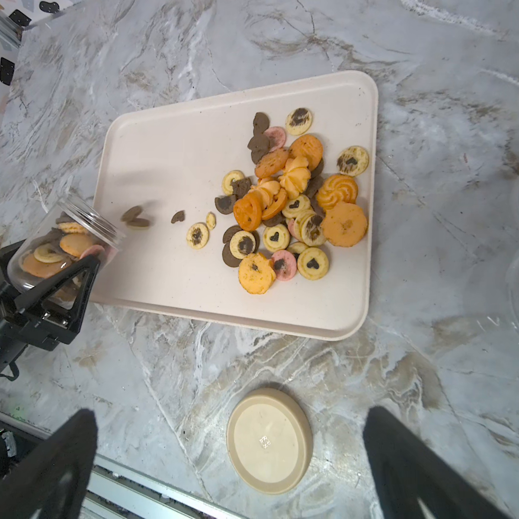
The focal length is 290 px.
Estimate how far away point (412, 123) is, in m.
0.291
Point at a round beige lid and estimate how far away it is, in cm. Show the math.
Pixel: (268, 429)
Edges: (227, 441), (312, 441)
Apparent size = 312 - 227 = 85 px
True size ≈ 8.2 cm
Distance = focal length * true size / apparent size = 290 * 8.2 / 85 = 28.0 cm
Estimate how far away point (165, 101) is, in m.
0.434
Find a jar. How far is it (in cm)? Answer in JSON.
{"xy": [75, 233], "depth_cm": 30.6}
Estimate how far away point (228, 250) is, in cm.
33.9
